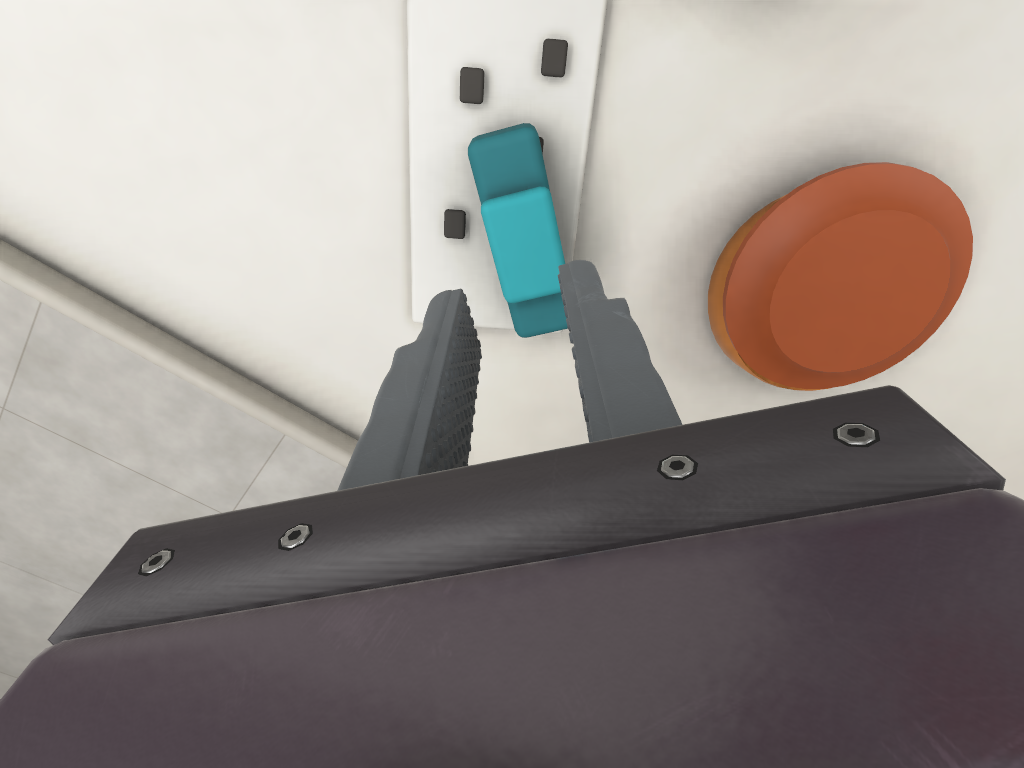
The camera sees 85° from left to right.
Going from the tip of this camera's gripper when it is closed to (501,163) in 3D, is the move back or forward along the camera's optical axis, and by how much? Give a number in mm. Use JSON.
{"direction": "forward", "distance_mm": 89}

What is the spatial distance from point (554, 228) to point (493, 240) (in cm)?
3.1

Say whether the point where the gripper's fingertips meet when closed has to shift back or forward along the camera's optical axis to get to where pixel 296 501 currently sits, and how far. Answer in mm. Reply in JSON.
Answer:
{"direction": "back", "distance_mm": 103}

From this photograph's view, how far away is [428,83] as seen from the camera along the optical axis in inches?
11.16

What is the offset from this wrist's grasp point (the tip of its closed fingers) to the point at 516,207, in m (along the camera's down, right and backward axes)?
(-0.062, 0.000, -0.090)

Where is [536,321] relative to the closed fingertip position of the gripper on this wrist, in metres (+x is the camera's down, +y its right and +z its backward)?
(-0.011, 0.012, -0.132)

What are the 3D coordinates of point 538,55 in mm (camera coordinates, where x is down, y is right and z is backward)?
(-163, 13, -277)

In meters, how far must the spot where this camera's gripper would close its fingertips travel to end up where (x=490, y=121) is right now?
0.16

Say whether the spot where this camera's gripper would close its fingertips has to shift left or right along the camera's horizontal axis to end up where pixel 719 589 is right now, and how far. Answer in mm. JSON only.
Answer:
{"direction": "right", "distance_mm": 17}

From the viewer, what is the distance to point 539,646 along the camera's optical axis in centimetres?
5.1

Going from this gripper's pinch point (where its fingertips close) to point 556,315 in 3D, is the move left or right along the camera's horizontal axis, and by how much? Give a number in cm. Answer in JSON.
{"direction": "right", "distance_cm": 2.3}

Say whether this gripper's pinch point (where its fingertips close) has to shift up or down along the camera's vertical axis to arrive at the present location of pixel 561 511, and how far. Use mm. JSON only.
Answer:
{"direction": "down", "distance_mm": 40}

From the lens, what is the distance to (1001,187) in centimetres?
31.3

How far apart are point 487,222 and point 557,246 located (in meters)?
0.04

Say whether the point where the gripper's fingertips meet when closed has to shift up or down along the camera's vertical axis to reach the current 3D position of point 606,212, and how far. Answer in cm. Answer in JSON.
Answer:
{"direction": "up", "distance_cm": 7.4}

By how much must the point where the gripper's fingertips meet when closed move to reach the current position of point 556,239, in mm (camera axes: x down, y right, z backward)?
(-49, 21, -99)

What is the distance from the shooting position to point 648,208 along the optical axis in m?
0.32

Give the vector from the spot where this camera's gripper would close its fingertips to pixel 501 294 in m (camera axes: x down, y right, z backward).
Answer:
(-0.030, -0.008, -0.156)

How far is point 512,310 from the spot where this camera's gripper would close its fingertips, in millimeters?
132

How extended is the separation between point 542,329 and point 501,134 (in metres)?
0.10
